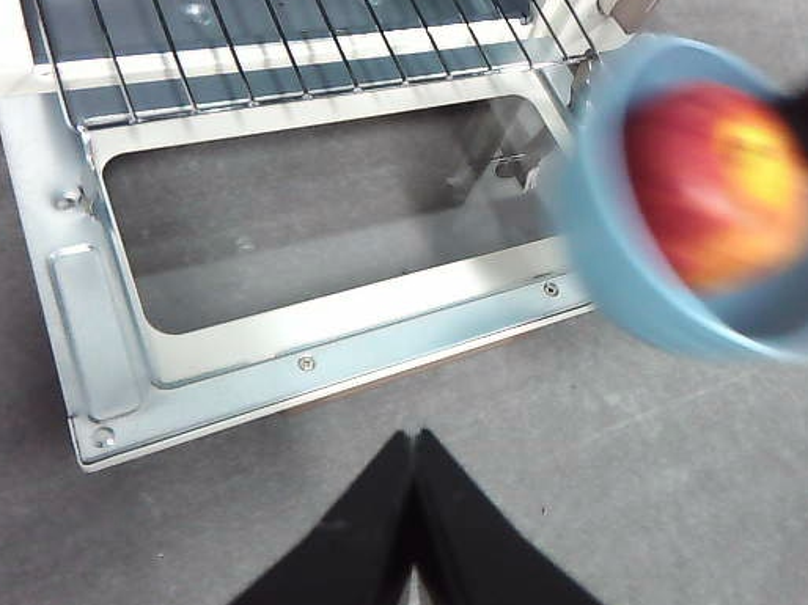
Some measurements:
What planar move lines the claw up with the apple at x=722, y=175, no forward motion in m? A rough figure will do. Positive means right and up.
0.10, 0.02
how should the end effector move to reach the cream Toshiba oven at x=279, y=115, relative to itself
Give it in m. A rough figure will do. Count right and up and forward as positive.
-0.07, 0.02, 0.24
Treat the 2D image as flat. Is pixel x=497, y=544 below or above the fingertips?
below
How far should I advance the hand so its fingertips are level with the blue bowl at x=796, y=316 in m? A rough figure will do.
0.13
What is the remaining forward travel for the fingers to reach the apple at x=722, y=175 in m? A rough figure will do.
0.13
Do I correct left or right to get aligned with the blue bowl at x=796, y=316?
right
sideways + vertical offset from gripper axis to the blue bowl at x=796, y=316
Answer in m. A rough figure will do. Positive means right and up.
0.13, -0.03
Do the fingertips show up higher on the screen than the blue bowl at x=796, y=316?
no
